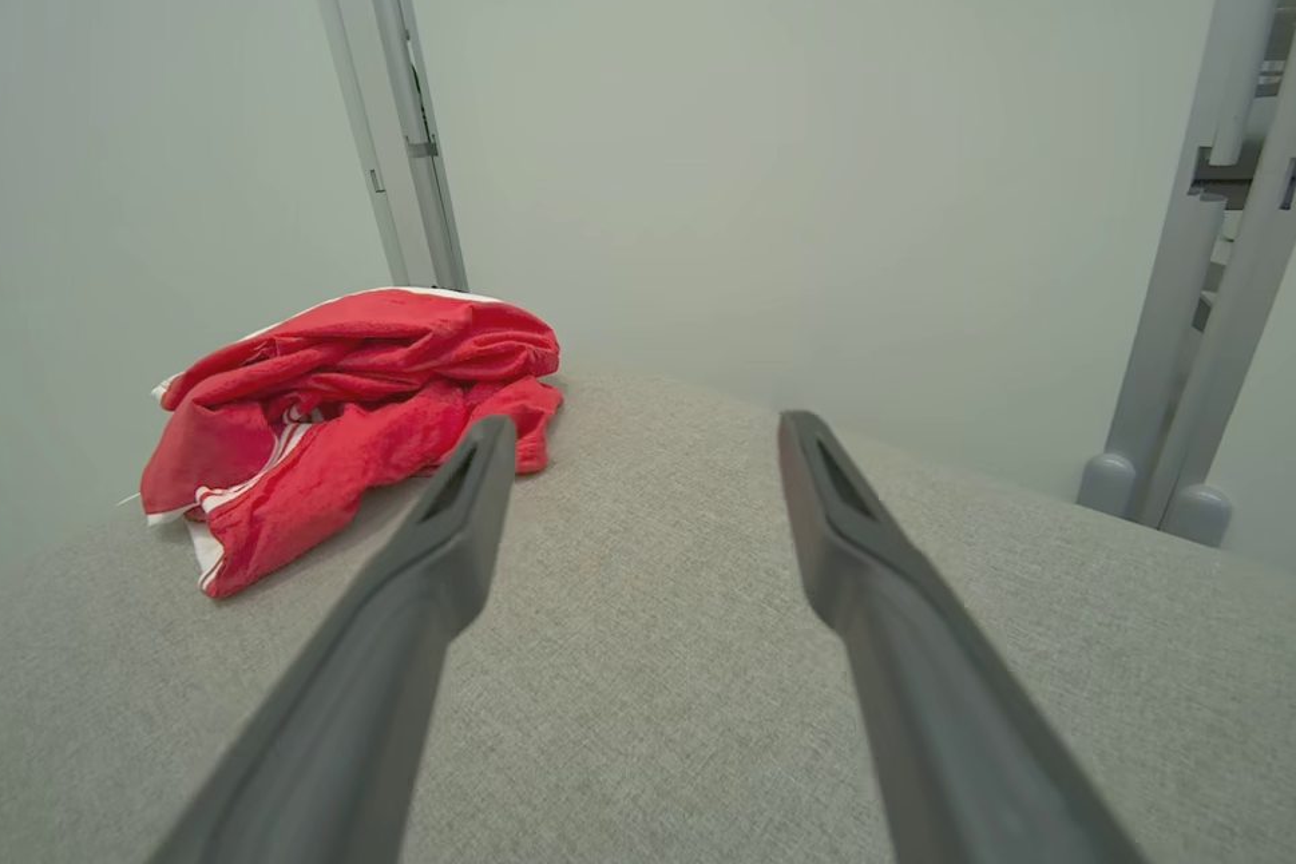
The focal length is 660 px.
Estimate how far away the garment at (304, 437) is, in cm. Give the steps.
Physical span: about 27.1 cm
Opposite edges: (142, 503), (554, 336)
Span in the image = sqrt((554 - 142)^2 + (503 - 336)^2) = 445 px
Distance from the camera = focal length * physical span / span in the image = 660 * 27.1 / 445 = 40.2 cm
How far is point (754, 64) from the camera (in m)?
0.673
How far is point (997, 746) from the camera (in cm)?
6.1
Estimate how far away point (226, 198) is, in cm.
96.3
